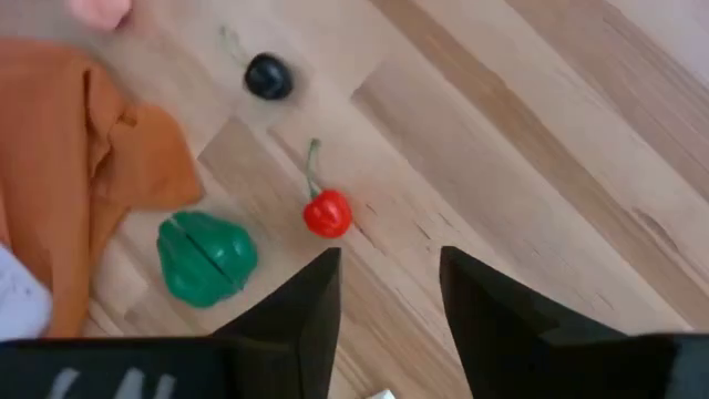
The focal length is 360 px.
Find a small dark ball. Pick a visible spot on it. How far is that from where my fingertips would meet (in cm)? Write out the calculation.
Where the fingertips would meet: at (396, 260), depth ≈ 10.9 cm
Small dark ball: at (269, 77), depth ≈ 18.6 cm
Ahead = object depth − fingertip depth = 18.6 − 10.9 = 7.7 cm
Right of the fingertips ≈ -5.8 cm
Down from the fingertips ≈ -8.2 cm
Straight-line distance = √(ahead² + right² + down²) = √(7.7² + (-5.8)² + (-8.2)²) = 12.7 cm
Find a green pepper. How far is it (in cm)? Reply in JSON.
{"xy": [205, 245], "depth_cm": 18.4}
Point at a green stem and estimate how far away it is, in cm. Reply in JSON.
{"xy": [316, 140], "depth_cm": 20.3}
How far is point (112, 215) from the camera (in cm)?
23.1
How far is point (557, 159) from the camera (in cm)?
18.1
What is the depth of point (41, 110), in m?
0.215
